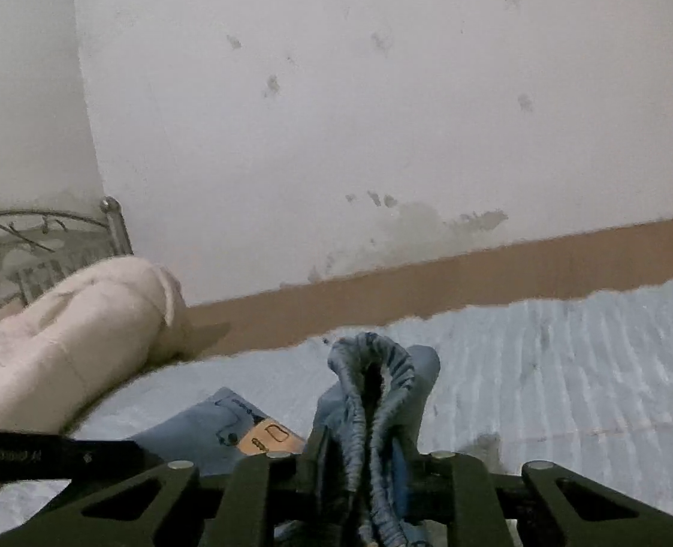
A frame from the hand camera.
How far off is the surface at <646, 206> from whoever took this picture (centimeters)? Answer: 108.1 centimeters
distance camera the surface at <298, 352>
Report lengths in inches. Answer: 25.2 inches
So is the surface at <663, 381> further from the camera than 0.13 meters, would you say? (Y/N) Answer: Y
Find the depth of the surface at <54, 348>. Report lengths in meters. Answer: 0.638 meters
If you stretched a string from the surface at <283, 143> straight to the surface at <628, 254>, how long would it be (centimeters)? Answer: 112.2 centimeters
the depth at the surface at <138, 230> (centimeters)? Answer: 185.6 centimeters
